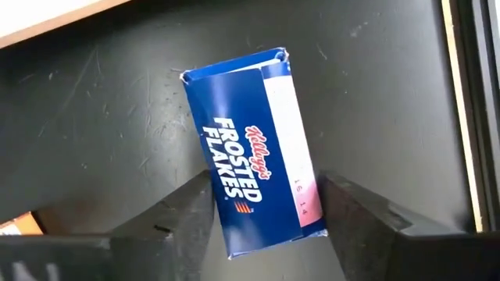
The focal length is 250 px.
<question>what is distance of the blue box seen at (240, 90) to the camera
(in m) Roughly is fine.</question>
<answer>0.09 meters.</answer>
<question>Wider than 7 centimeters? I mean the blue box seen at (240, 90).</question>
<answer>No.</answer>
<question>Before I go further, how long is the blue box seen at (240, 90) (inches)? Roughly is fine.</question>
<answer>3 inches.</answer>
